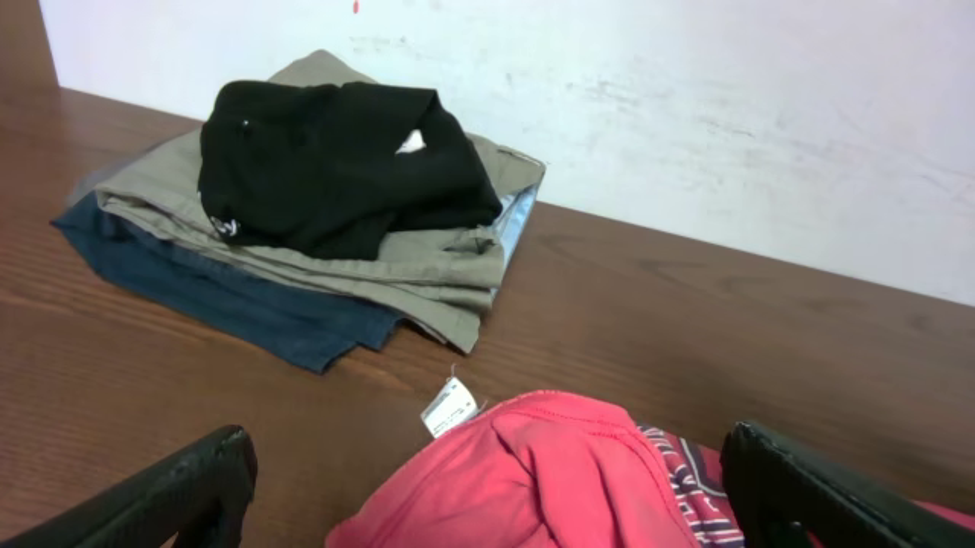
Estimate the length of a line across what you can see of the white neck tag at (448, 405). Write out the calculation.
Actual size ≈ 3.4 cm
Edge pixels: (424, 421), (469, 392)
Size in pixels = sqrt((469 - 424)^2 + (421 - 392)^2) = 54 px
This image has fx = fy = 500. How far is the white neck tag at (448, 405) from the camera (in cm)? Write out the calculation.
Distance = focal length * actual size / size in pixels = 500 * 3.4 / 54 = 31.5 cm
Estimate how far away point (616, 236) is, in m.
0.57
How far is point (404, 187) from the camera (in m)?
0.34
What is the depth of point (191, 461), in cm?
7.5
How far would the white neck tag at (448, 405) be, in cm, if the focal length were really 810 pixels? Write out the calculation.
Distance = focal length * actual size / size in pixels = 810 * 3.4 / 54 = 51.0 cm
